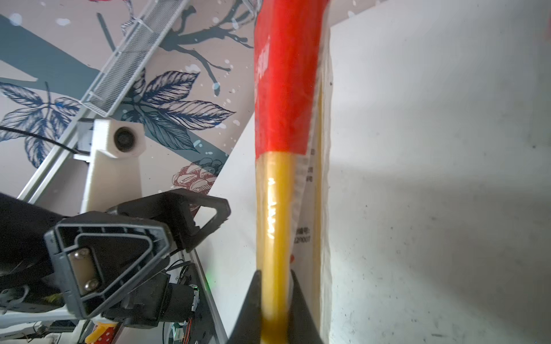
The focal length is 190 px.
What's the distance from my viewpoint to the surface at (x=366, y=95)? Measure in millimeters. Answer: 345
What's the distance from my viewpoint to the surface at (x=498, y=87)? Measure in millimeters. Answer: 213
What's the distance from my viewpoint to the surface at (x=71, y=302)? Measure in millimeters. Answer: 133
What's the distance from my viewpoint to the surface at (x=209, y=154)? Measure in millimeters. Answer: 694
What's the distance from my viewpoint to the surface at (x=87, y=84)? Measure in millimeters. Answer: 496
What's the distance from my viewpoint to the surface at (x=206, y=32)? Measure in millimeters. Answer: 613
